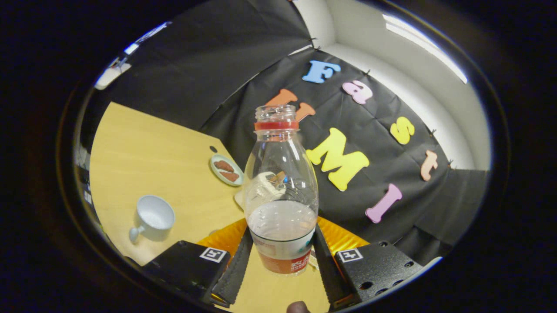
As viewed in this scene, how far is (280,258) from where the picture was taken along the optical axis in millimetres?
98

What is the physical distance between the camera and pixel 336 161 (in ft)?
2.723

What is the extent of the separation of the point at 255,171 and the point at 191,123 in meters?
1.162

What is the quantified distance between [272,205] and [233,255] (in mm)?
51

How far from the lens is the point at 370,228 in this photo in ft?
2.327

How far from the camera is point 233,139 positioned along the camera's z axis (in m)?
0.964

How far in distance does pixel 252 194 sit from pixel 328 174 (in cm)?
78.9

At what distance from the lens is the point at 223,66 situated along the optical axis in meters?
0.777

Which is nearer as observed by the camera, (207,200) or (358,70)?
(207,200)

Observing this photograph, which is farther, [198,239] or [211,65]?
[211,65]

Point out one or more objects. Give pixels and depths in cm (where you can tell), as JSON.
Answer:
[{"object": "white cup", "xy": [153, 217]}, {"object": "clear plastic bottle", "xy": [282, 186]}, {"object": "small green plate", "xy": [226, 170], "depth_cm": 66.3}, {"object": "yellow wooden table", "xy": [143, 143]}]

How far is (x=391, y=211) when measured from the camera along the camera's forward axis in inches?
27.43

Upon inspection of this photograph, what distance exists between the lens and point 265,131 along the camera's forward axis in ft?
0.306

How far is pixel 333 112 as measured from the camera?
0.891 metres

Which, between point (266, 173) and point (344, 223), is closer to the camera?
point (266, 173)

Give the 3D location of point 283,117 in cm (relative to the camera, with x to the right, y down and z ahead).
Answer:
(0.1, -3.5, 9.3)

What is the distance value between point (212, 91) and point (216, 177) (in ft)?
2.662

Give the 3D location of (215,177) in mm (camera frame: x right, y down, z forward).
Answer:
(-289, 77, 561)
